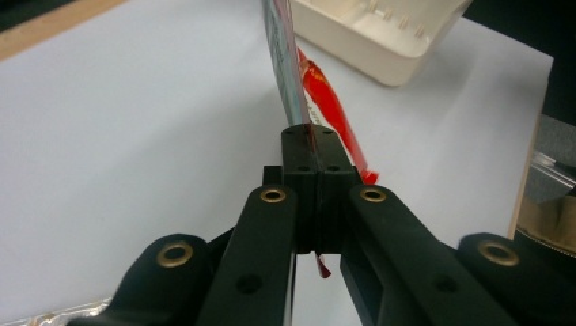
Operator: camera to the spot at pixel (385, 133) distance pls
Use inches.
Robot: 12.2 in
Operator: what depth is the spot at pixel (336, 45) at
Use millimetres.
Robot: 345 mm
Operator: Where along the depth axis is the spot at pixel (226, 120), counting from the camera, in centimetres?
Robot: 29.6 cm
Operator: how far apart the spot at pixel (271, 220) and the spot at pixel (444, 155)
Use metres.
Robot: 0.288 m
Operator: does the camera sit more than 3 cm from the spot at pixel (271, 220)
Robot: Yes
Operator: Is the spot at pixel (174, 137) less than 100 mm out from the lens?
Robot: No
